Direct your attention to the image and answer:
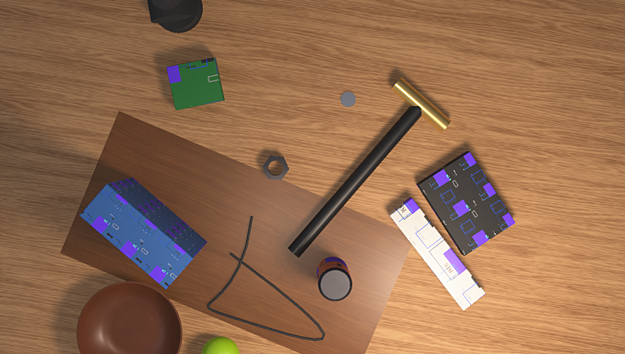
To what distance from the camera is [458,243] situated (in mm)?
1523

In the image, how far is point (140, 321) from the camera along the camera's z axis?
5.084 feet

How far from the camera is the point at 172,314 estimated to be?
1.528 m

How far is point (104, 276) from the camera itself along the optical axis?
1550 millimetres

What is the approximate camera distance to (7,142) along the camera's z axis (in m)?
1.538

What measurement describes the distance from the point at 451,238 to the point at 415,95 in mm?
248

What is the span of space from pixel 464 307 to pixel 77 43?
0.776 meters

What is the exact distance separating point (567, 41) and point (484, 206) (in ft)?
1.017

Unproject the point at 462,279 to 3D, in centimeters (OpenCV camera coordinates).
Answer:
(24.8, 17.0, 152.3)

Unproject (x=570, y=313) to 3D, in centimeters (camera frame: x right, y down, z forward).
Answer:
(43.6, 23.0, 156.2)

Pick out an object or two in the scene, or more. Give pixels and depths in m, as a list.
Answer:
- box (144, 229): 1.339 m
- bowl (129, 321): 1.549 m
- can (334, 279): 1.419 m
- nut (276, 176): 1.524 m

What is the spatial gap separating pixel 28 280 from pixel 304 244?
0.469 meters

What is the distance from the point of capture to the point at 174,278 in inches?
52.85

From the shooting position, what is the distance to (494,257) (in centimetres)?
155.6

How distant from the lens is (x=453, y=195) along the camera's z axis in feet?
4.984
